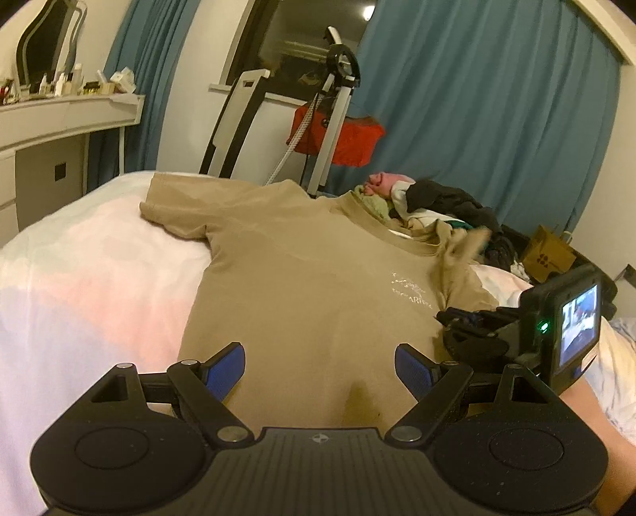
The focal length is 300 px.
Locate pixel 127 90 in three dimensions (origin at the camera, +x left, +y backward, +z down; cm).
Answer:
(95.8, -104.7, -93.2)

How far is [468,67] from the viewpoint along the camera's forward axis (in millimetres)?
1100

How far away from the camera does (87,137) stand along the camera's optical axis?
1.122 m

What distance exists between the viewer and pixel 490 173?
136.8 cm

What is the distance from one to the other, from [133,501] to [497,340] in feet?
0.869

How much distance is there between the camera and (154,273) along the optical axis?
0.785ft

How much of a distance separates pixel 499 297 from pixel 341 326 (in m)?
0.353

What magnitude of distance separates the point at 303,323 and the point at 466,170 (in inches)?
59.20

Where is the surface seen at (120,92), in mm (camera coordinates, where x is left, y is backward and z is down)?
(1006, -1047, -932)

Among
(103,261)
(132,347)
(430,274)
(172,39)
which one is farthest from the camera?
(172,39)

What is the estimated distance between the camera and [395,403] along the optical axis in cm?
19.9

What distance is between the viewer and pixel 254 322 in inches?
9.09

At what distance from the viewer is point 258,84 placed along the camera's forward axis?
84.1 centimetres

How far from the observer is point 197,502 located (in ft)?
0.130

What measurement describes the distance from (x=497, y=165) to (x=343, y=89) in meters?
1.024

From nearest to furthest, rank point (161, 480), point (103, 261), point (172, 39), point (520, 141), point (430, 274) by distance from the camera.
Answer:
point (161, 480) → point (103, 261) → point (430, 274) → point (172, 39) → point (520, 141)

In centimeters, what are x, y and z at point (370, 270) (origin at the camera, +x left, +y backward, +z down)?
(-6.2, -36.7, -0.8)

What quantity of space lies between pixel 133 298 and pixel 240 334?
3.70 inches

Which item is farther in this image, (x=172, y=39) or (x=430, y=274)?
(x=172, y=39)

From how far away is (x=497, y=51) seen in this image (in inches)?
40.27

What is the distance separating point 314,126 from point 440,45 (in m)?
0.863

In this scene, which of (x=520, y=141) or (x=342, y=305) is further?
(x=520, y=141)

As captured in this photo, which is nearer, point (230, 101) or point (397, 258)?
point (397, 258)
